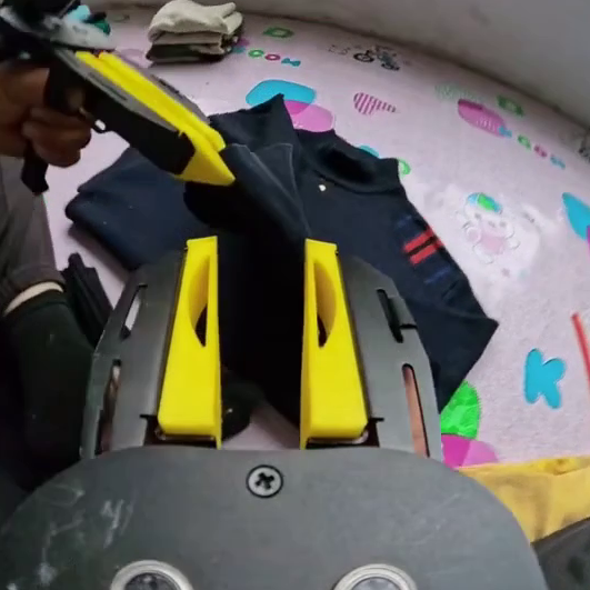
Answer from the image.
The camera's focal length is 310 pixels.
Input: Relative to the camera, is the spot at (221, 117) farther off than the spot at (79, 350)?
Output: yes
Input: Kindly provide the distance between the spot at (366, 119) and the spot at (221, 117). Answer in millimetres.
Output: 312
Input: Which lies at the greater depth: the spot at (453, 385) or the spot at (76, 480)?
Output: spot at (453, 385)
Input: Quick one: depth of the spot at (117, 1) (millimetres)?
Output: 897
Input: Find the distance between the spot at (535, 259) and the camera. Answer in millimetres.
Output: 477
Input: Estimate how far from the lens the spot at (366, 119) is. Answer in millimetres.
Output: 593
